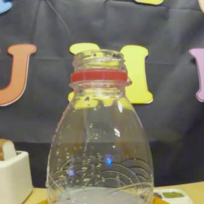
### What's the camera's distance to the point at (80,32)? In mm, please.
864

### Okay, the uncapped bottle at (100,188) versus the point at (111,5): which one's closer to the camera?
uncapped bottle at (100,188)

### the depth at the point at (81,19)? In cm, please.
87.8

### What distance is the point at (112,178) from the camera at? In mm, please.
84

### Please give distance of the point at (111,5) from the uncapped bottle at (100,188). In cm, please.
102.5

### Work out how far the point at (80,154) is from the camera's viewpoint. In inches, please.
3.4

